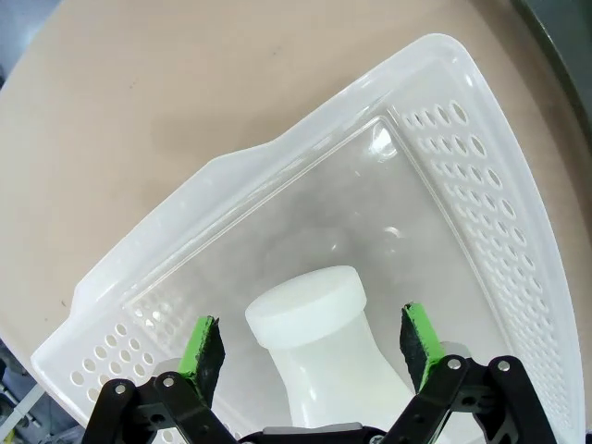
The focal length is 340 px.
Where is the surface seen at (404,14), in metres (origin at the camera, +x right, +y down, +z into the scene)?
(0.052, -0.101, 0.132)

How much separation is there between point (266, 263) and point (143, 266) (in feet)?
0.277

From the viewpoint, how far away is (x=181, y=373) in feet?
0.331

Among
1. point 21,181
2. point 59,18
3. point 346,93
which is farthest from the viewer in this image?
point 21,181

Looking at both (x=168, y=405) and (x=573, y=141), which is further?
(x=573, y=141)

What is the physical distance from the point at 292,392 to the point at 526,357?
156 millimetres

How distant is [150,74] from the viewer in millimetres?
148

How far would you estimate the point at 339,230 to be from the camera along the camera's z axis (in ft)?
0.538

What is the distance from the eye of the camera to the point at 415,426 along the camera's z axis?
0.225 ft

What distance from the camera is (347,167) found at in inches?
6.08

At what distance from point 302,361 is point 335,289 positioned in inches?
1.30

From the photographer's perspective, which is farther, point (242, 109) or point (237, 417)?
point (237, 417)

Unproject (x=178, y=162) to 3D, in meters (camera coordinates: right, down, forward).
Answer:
(-0.059, -0.032, 0.161)

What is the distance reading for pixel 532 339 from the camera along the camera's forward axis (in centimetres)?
14.1

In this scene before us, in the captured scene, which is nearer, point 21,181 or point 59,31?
point 59,31

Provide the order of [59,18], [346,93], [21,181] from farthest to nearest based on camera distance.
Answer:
[21,181], [59,18], [346,93]

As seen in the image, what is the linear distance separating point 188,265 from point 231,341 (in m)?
0.052

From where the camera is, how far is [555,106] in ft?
0.448

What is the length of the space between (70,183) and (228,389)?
6.41 inches

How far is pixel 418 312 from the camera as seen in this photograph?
130 mm

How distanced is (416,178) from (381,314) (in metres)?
0.076

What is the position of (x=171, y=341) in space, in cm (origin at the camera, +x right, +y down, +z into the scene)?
(-7.6, 7.1, 18.9)

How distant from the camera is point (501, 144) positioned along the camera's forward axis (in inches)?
3.04
